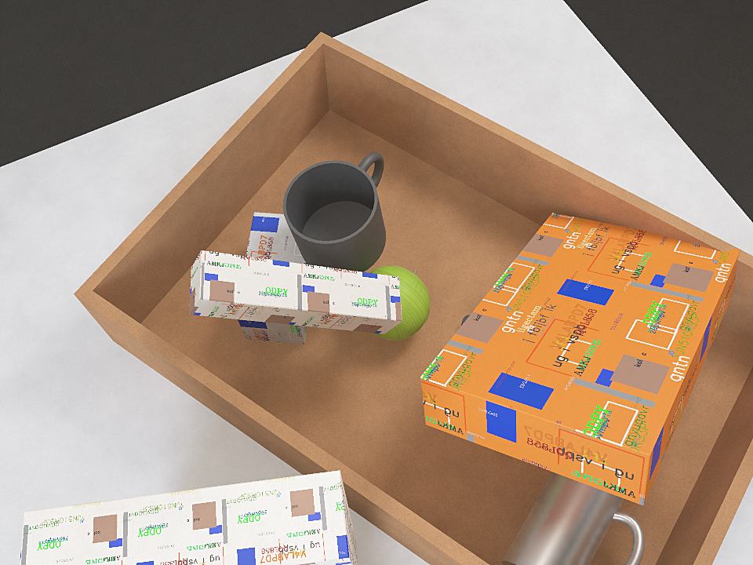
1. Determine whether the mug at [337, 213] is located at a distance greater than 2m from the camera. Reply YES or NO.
NO
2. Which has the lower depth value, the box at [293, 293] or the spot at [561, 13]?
The box at [293, 293] is closer.
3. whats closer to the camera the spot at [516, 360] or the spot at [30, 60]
It looks like the spot at [516, 360] is nearer.
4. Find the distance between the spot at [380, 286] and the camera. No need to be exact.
It's about 0.73m away.
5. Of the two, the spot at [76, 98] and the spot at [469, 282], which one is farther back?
The spot at [76, 98].
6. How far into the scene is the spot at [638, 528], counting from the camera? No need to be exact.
Maybe 0.69m.
